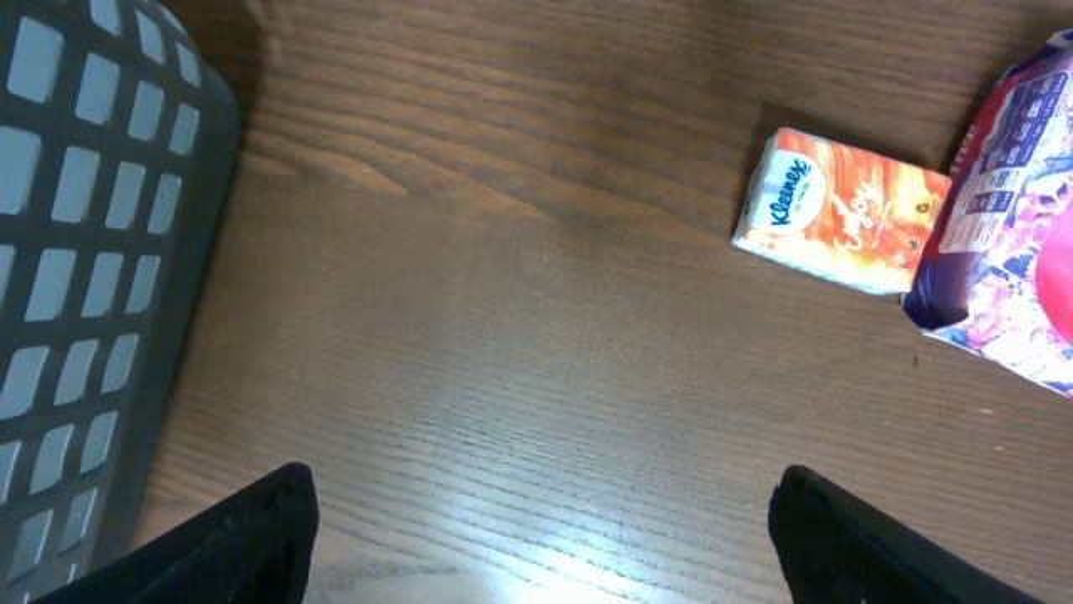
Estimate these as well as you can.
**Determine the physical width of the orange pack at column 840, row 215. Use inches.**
About 3.0 in.

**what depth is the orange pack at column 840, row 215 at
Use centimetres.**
About 22.9 cm.

